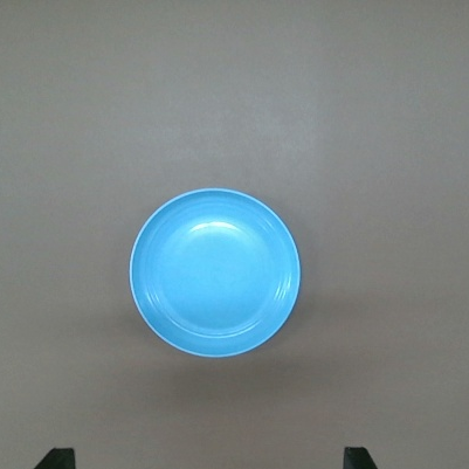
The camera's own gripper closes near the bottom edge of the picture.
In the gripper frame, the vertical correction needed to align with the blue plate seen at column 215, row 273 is 4 centimeters up.
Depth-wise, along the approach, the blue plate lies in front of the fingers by 38 centimeters.
